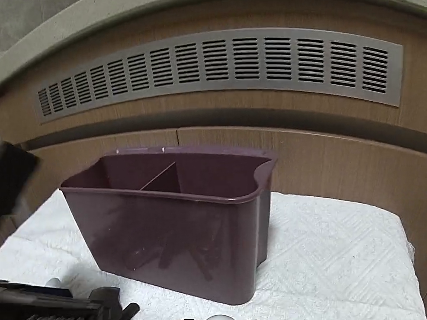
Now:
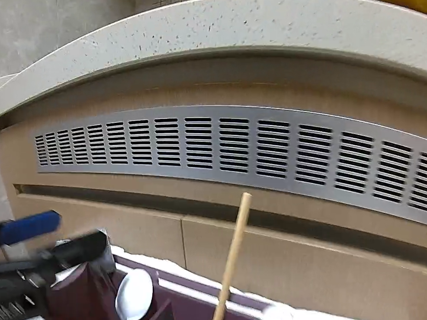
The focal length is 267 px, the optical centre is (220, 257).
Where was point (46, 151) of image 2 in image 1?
[49, 101]
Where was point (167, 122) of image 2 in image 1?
[160, 51]
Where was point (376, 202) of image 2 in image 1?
[335, 88]
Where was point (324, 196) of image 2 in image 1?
[291, 88]
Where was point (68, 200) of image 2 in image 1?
[71, 142]
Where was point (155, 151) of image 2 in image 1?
[151, 76]
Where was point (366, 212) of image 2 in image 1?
[328, 97]
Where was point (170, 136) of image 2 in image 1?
[163, 62]
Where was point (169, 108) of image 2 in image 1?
[161, 41]
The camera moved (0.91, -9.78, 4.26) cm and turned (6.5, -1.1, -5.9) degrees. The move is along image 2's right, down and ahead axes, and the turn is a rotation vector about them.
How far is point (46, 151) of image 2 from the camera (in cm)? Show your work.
Same point in image 1: (49, 101)
Lens distortion: too large to triangulate
Estimated depth ≈ 34.0 cm
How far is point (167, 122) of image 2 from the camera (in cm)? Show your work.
Same point in image 1: (160, 51)
Lens distortion: too large to triangulate
Estimated depth ≈ 24.6 cm
